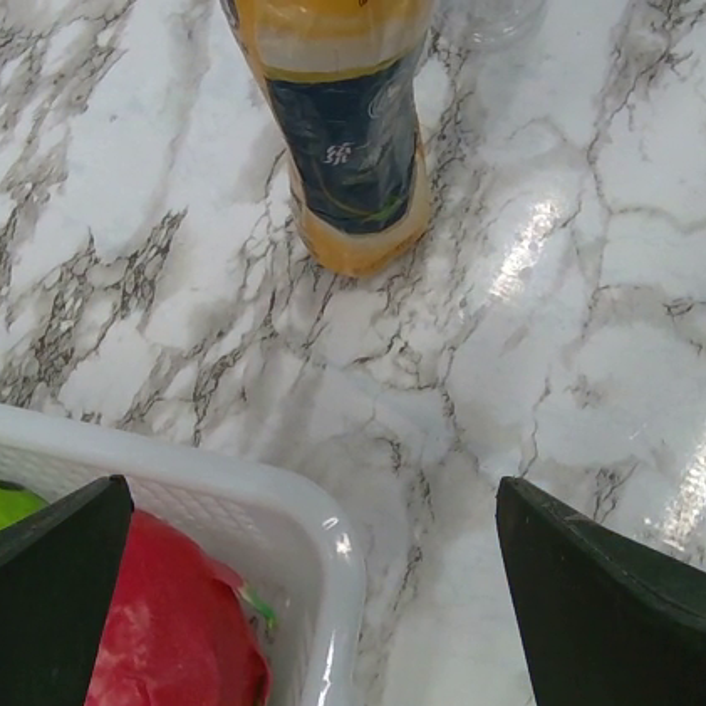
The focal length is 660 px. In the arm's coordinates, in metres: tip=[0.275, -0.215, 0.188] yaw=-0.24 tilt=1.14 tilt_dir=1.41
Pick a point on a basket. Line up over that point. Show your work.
Basket: pixel (260, 519)
Going straight down, the gripper lands at: (354, 521)
Error right in the image ≈ -0.035 m
Error up in the image ≈ 0.003 m
Image right, in the arm's axes = (cos(yaw), sin(yaw)) = (cos(-0.24), sin(-0.24)) = (0.971, -0.238)
Image up, in the arm's axes = (-sin(yaw), cos(yaw)) = (0.238, 0.971)
Move = error right × image right + error up × image up = -0.035 × (0.971, -0.238) + 0.003 × (0.238, 0.971) = (-0.033, 0.011) m
New position = tip + move = (0.275, -0.215) + (-0.033, 0.011) = (0.242, -0.204) m
Distance to move = √((-0.033)² + 0.011²) = 0.035 m
Lined up before moving (within 0.02 m)? 0.035 ≥ 0.02, so no
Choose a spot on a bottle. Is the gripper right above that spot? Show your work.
Bottle: pixel (331, 62)
Going straight down, the gripper lands at: (354, 521)
Error right in the image ≈ 0.004 m
Error up in the image ≈ 0.123 m
Image right, in the arm's axes = (cos(yaw), sin(yaw)) = (cos(-0.24), sin(-0.24)) = (0.971, -0.238)
Image up, in the arm's axes = (-sin(yaw), cos(yaw)) = (0.238, 0.971)
Move = error right × image right + error up × image up = 0.004 × (0.971, -0.238) + 0.123 × (0.238, 0.971) = (0.033, 0.118) m
New position = tip + move = (0.275, -0.215) + (0.033, 0.118) = (0.308, -0.097) m
Distance to move = √(0.033² + 0.118²) = 0.123 m
Lined up (within 0.02 m)? 0.123 ≥ 0.02, so no
